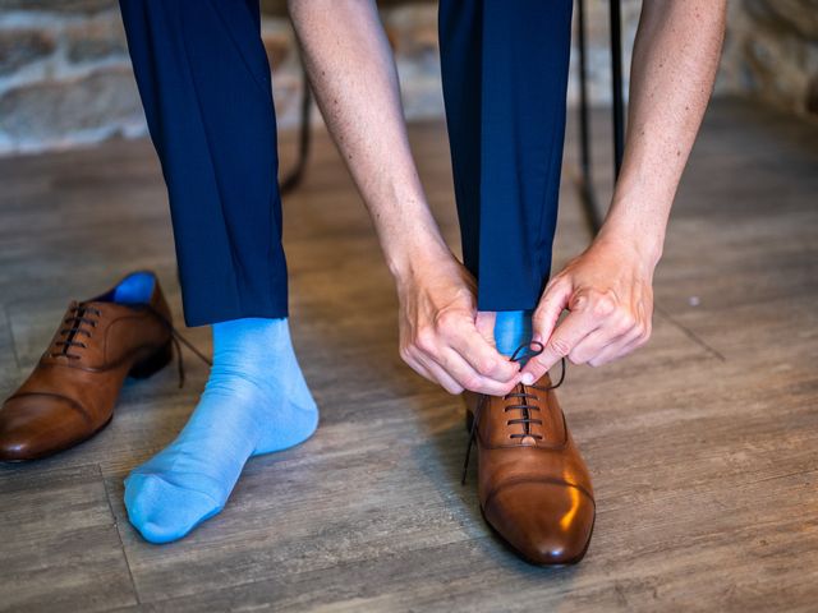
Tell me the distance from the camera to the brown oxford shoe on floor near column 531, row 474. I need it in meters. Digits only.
1.38

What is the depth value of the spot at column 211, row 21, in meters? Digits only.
1.39

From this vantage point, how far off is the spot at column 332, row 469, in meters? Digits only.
1.50

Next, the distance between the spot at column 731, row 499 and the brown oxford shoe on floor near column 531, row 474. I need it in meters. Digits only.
0.19

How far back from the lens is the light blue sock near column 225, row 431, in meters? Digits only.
1.46

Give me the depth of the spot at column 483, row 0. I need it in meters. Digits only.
1.34

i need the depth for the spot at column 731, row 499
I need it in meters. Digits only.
1.43

